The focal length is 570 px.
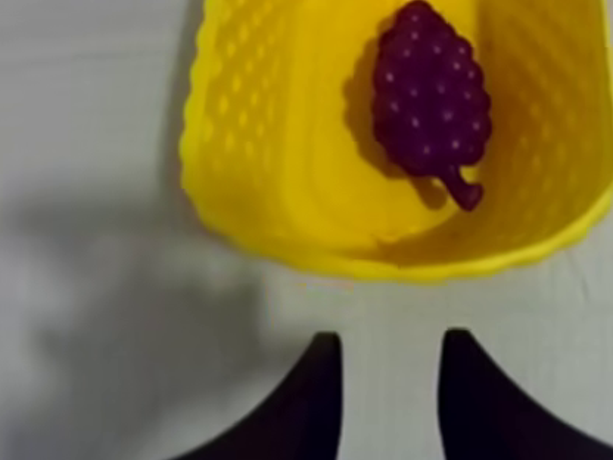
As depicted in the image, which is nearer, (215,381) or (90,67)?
(215,381)

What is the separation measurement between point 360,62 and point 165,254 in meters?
0.173

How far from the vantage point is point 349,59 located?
356 mm

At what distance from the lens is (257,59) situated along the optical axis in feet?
1.045

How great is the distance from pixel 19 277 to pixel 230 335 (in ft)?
0.521

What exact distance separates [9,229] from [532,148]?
1.139ft

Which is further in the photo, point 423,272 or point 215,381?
point 215,381

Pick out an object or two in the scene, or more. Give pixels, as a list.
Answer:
- yellow basket (398, 260)

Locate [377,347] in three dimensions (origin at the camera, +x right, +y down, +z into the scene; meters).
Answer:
(0.041, 0.069, 0.329)

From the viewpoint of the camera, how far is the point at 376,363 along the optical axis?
32.8 centimetres

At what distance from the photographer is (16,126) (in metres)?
0.378

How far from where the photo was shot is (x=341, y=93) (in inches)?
13.90

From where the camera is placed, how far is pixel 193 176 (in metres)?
0.238

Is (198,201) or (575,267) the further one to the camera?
(575,267)

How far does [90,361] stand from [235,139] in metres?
0.179

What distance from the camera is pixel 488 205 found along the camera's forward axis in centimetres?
32.3

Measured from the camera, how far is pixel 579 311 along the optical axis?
1.047 ft

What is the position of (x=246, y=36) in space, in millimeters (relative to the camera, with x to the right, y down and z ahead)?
(-35, -107, 303)
